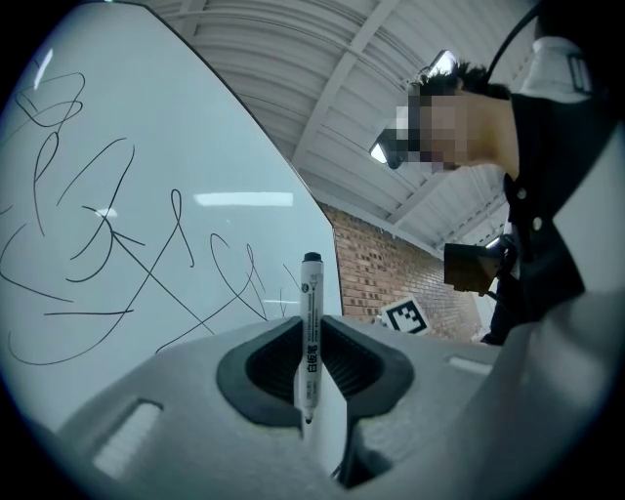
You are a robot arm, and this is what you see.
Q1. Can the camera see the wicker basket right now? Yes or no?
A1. no

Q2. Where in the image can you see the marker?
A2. (311, 327)

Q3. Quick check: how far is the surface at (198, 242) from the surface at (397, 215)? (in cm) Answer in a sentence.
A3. The vector from the surface at (198, 242) to the surface at (397, 215) has a length of 250.3 centimeters.

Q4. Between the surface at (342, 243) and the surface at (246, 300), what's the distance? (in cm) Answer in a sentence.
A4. A straight line from the surface at (342, 243) to the surface at (246, 300) would be 129.0 centimeters long.

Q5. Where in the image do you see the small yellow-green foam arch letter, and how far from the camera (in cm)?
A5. I don't see any small yellow-green foam arch letter in this image.

